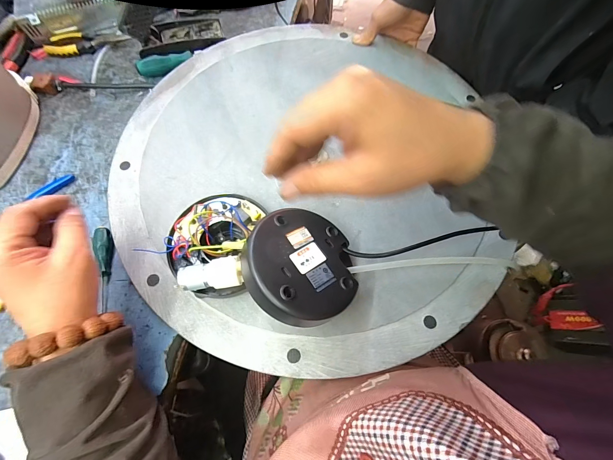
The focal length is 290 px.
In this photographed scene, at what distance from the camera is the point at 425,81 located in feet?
1.673

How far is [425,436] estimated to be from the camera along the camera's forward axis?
195 millimetres

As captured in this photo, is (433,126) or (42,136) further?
(42,136)

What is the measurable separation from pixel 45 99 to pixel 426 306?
2.429ft

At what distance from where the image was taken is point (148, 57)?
53.1cm

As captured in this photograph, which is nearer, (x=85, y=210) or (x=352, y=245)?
(x=352, y=245)

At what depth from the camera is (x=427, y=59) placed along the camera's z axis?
1.759ft

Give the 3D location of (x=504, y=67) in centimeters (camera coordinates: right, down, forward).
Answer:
(25.7, -21.0, 37.7)

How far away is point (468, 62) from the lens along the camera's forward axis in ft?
1.516

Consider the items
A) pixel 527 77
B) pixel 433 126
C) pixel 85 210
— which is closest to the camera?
pixel 433 126

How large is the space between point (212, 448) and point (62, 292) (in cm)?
107.4

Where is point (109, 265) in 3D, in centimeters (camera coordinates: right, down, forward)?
(-27.4, 5.0, 40.3)

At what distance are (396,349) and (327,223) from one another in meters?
0.173

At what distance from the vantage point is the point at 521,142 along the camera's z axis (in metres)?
0.184

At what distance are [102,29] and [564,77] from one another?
0.835 metres

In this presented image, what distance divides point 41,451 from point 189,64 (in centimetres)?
56.8

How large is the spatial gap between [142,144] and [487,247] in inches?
21.05

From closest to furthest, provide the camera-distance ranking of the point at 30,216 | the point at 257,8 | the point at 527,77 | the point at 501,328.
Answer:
the point at 30,216 < the point at 527,77 < the point at 257,8 < the point at 501,328

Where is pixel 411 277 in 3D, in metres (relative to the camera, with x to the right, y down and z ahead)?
(0.137, 0.062, 0.381)

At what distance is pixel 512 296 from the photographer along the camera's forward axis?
1.199 m

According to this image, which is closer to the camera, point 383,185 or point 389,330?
point 383,185

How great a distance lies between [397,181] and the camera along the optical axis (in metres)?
0.188

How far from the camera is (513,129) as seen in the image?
18.7 cm
